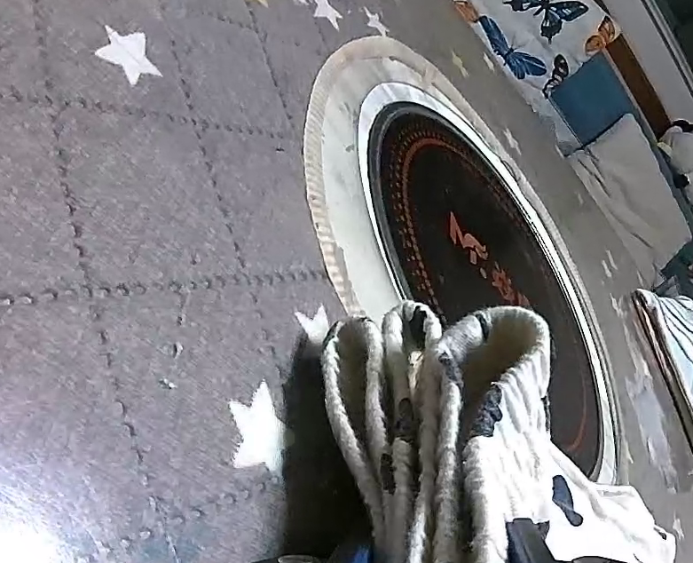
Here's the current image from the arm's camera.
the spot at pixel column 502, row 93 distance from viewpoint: 57.1cm
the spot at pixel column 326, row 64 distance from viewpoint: 29.4cm
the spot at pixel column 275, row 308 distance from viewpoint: 19.0cm
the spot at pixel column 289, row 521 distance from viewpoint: 15.6cm
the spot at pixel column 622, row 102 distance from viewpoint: 214.3cm
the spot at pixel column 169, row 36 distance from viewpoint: 20.5cm
